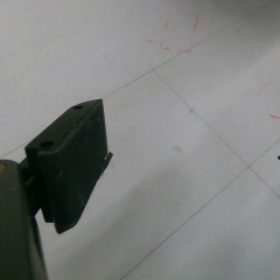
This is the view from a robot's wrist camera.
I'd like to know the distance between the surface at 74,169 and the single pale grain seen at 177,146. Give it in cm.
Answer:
about 8.1 centimeters
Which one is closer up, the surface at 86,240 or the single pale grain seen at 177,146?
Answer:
the surface at 86,240
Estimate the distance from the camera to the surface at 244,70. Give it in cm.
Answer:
about 17.1 centimeters
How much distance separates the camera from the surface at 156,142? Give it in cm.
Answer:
about 15.0 centimeters
